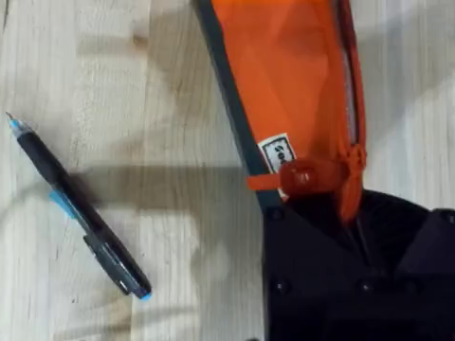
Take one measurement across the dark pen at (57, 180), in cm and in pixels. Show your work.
True span ~ 15.0 cm
Endpoints: (7, 112), (144, 299)
Apparent span = sqrt((144 - 7)**2 + (299 - 112)**2) = 232 px
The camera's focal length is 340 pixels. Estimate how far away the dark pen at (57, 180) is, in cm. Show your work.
Distance = focal length * true span / apparent span = 340 * 15.0 / 232 = 22.0 cm
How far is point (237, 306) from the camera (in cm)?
24.2
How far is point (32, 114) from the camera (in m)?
0.228
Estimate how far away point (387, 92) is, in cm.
28.9
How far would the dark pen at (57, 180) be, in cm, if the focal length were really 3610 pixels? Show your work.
Distance = focal length * true span / apparent span = 3610 * 15.0 / 232 = 233.4 cm
